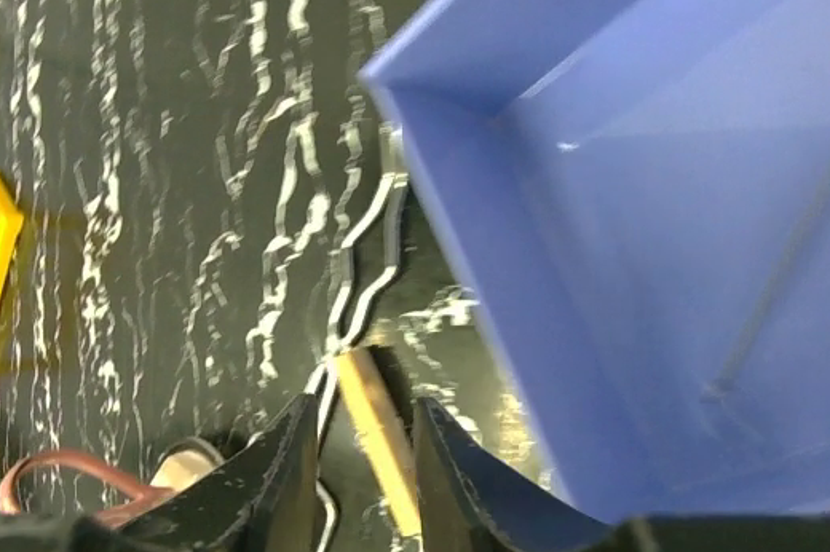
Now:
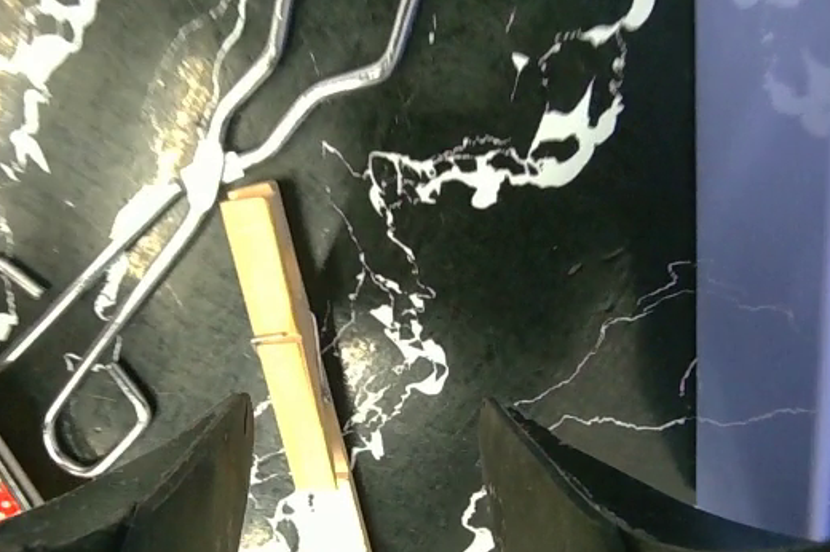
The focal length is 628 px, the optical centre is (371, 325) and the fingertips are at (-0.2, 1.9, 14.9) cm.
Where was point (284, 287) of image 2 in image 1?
[368, 398]
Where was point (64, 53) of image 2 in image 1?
[276, 317]
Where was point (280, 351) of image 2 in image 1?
[373, 437]
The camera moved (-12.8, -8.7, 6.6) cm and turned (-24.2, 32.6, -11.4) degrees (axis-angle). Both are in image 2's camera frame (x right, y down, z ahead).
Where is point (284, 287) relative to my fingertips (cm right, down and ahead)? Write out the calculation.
Match in image 1: (368, 398)
Lens distortion: small
Corrected for the turn = (368, 398) rotated by (24.2, -32.6, 11.4) degrees = (-37, 60)
Disparity in x = -37 − 284 = -321 px
Pixels from centre = -37 − 371 = -408 px
Depth = (focal length × move right − pixels from centre × move ahead) / disparity = (628 × (-12.8) − (-408) × 6.6) / (-321) = (-8038.4 − (-2692.8)) / (-321) = -5345.6 / (-321) = 16.7 cm
Right of the camera = (x − centre x) × depth / focal length = (284 − 371) × 16.7 / 628 = -2.3 cm
Down from the camera = (y − centre y) × depth / focal length = (287 − 325) × 16.7 / 628 = -1.0 cm
From the fingertips = (right, down, depth) − fingertips = (-2.3, -1.0, 16.7) − (-0.2, 1.9, 14.9) = (-2.1, -2.9, 1.8) cm
Between the fingers? no
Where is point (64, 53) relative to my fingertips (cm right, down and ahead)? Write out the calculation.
Match in image 1: (276, 317)
Lens distortion: small
Corrected for the turn = (276, 317) rotated by (24.2, -32.6, 11.4) degrees = (-190, -106)
Disparity in x = -190 − 64 = -254 px
Pixels from centre = -190 − 371 = -561 px
Depth = (focal length × move right − pixels from centre × move ahead) / disparity = (628 × (-12.8) − (-561) × 6.6) / (-254) = (-8038.4 − (-3702.6)) / (-254) = -4335.8 / (-254) = 17.1 cm
Right of the camera ≈ -8.5 cm
Down from the camera ≈ -7.5 cm
From the fingertips = (right, down, depth) − fingertips = (-8.5, -7.5, 17.1) − (-0.2, 1.9, 14.9) = (-8.3, -9.4, 2.2) cm
Between the fingers? no
